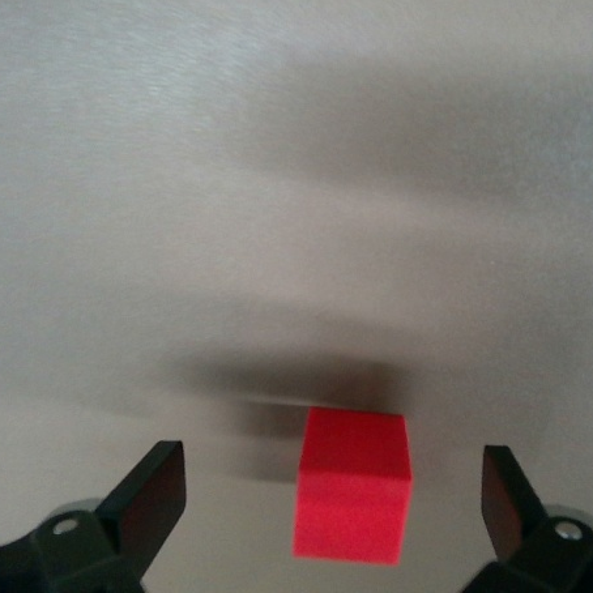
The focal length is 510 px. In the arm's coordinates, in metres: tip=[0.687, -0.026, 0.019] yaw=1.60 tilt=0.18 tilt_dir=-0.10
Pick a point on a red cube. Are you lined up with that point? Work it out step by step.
Red cube: pixel (355, 499)
Where the gripper would land: (333, 476)
Offset right in the picture ≈ 0.007 m
Offset up in the picture ≈ 0.002 m
Picture right, in the arm's axes = (cos(yaw), sin(yaw)) = (cos(1.60), sin(1.60)) = (-0.029, 1.000)
Picture up, in the arm's axes = (-sin(yaw), cos(yaw)) = (-1.000, -0.029)
Move = offset right × picture right + offset up × picture up = 0.007 × (-0.029, 1.000) + 0.002 × (-1.000, -0.029) = (-0.002, 0.007) m
New position = tip + move = (0.687, -0.026) + (-0.002, 0.007) = (0.685, -0.019) m
Length of the move = √((-0.002)² + 0.007²) = 0.007 m
Lined up (within 0.02 m)? 0.007 < 0.02, so yes
